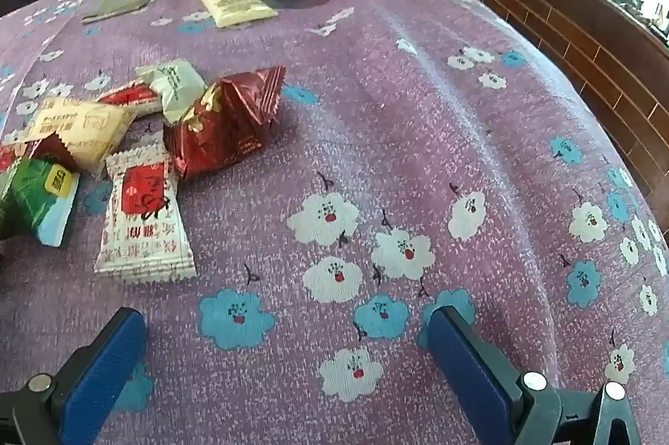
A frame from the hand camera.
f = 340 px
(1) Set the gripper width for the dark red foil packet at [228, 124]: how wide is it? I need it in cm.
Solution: 3.4 cm
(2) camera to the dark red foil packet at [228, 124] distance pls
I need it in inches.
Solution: 5.3 in
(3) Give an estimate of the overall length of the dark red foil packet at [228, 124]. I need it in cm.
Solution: 5.2 cm
